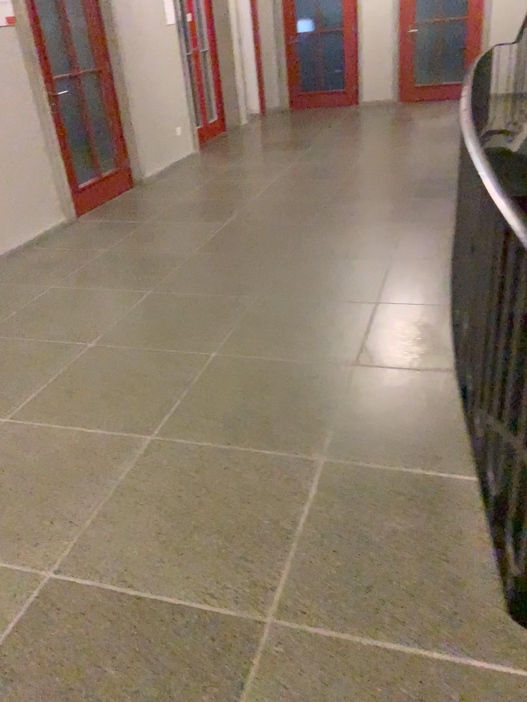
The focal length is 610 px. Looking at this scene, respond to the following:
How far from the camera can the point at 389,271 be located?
364 centimetres

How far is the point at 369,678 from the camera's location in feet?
4.81

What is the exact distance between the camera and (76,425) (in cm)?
252

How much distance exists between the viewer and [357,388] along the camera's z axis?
2573mm

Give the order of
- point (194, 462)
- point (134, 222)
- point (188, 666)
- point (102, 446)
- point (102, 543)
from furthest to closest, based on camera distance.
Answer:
1. point (134, 222)
2. point (102, 446)
3. point (194, 462)
4. point (102, 543)
5. point (188, 666)

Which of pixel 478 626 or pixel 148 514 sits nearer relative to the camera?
pixel 478 626

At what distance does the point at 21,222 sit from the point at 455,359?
337 centimetres

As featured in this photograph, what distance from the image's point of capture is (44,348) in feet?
10.4

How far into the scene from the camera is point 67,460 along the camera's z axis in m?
2.32

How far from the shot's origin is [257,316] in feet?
10.7

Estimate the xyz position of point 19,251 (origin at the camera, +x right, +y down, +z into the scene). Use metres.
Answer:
(-1.84, -0.75, 4.58)

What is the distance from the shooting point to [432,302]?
3.21m

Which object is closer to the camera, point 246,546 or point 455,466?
point 246,546

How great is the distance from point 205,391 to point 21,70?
3144mm

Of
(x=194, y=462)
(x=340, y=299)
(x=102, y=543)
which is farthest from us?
(x=340, y=299)

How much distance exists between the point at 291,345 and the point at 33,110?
2.98m

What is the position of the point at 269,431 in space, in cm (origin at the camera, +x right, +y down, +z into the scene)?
(2, 31, 237)

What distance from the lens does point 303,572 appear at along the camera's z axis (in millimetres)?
1760

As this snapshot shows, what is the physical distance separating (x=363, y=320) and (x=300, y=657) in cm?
189

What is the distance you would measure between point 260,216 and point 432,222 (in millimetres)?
1316

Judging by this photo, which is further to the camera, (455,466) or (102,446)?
(102,446)

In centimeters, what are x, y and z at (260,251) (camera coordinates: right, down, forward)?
(-2, -68, 414)

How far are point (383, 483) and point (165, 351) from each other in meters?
1.39
